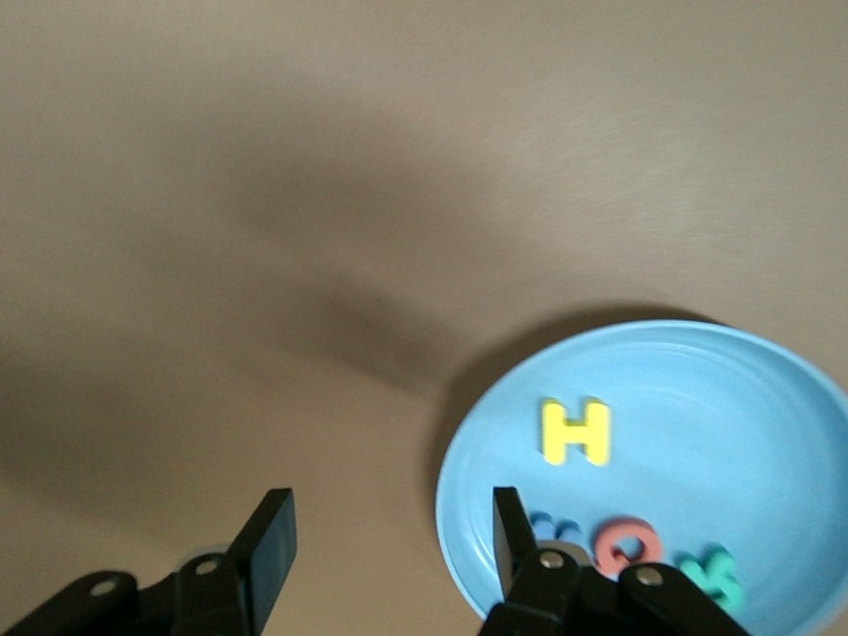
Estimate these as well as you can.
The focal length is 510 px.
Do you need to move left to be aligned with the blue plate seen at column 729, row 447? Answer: no
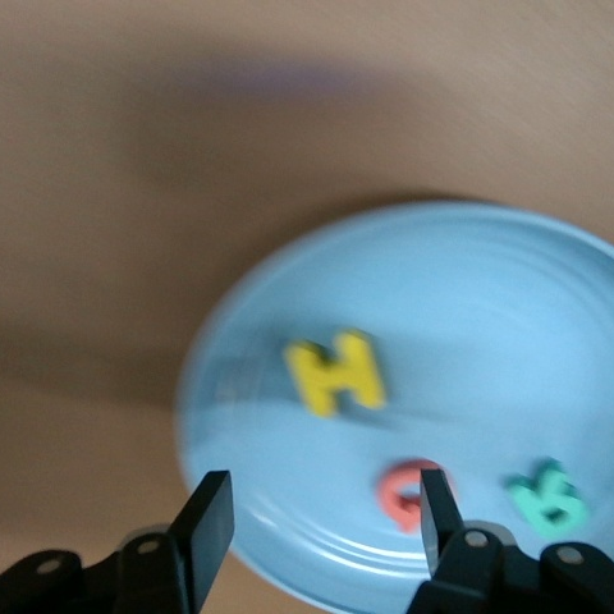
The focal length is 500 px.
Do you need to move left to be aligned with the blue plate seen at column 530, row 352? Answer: no
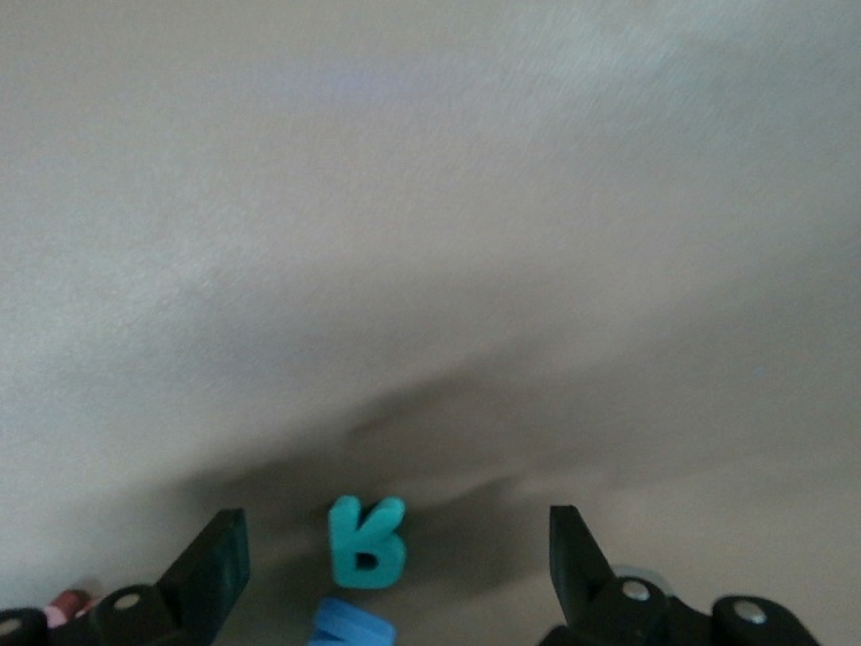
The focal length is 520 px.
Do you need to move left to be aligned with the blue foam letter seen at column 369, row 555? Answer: yes
